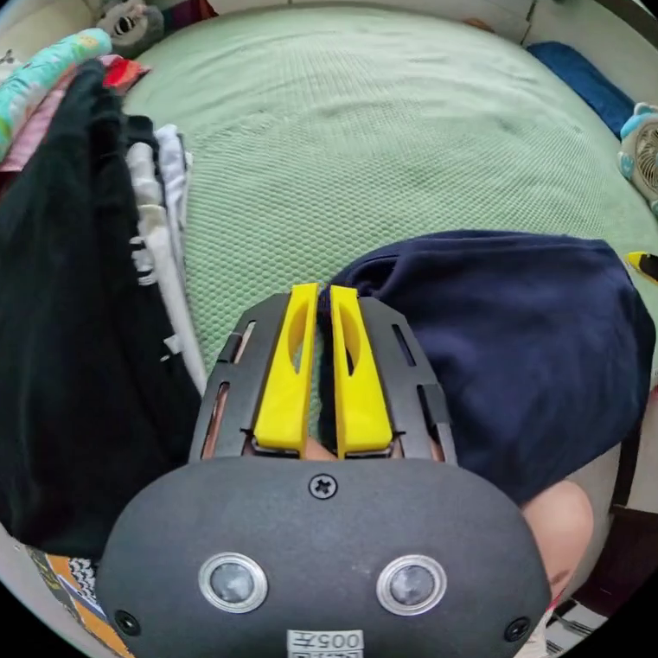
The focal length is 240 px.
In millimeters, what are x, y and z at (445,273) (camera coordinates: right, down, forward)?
(127, -58, 240)

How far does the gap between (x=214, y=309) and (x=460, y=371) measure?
0.903 ft

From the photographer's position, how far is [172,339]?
6.83 inches

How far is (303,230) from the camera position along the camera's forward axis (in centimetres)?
25.7

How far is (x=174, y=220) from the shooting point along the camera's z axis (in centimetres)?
20.3

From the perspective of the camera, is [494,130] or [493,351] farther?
[494,130]

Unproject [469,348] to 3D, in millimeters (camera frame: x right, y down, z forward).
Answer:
(154, 24, 241)

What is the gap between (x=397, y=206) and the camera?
0.881 feet

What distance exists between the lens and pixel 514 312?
24.7 cm

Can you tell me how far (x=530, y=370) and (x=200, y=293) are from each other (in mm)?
402

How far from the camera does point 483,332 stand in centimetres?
24.4

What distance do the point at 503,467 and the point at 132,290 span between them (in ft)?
1.37

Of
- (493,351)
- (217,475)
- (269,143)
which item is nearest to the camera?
(217,475)

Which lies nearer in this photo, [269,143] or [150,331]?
[150,331]

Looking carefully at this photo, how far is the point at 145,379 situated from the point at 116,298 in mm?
61

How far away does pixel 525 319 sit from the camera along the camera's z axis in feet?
0.80

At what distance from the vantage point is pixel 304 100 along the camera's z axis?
0.29m

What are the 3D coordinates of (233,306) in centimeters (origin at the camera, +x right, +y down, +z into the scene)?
(-10.2, -2.3, 24.7)

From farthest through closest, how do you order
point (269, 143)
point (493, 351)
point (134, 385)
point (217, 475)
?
1. point (269, 143)
2. point (493, 351)
3. point (134, 385)
4. point (217, 475)

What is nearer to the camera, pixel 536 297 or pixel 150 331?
pixel 150 331

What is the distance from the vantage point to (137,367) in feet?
0.46

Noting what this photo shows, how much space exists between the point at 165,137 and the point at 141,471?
1.205 ft

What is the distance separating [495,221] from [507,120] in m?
0.31
